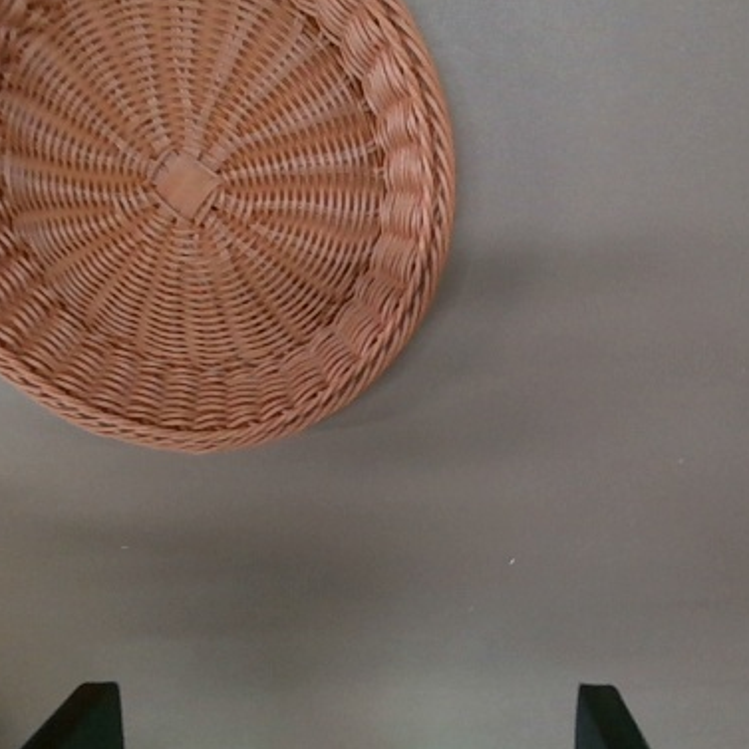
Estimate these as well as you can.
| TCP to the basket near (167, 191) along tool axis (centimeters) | 30.6 |
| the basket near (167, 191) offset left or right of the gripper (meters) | 0.126 left |
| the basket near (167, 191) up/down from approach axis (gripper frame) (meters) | 0.152 up |
